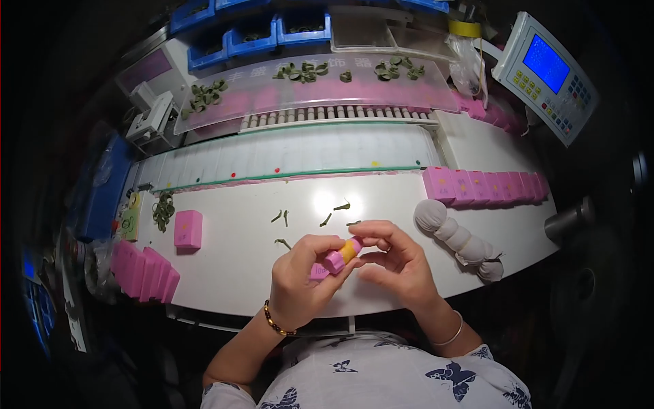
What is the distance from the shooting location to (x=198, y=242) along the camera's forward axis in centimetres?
35.0

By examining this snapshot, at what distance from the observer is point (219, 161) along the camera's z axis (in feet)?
1.342

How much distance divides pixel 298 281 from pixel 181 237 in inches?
11.51

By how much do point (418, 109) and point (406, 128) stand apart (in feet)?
0.263

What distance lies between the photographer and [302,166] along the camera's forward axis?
0.400 m

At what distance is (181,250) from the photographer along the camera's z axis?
13.90 inches

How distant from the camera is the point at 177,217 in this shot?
13.48 inches

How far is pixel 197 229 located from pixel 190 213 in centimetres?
3.5

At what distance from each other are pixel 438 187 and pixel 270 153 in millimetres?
338

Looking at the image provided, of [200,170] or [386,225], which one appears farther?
[200,170]

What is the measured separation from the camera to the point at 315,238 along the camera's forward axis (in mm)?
209

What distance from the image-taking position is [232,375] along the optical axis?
0.210 meters

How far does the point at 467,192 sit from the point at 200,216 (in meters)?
0.538

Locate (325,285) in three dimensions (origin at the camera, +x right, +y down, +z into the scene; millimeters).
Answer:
(-4, 87, 214)

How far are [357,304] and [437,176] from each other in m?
0.280

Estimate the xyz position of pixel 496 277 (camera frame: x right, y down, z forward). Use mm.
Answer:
(323, 140, 289)

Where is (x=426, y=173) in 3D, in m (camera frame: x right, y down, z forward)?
(0.191, -0.063, 0.376)

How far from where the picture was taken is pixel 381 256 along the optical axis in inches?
10.56

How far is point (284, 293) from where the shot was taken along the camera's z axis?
7.67 inches
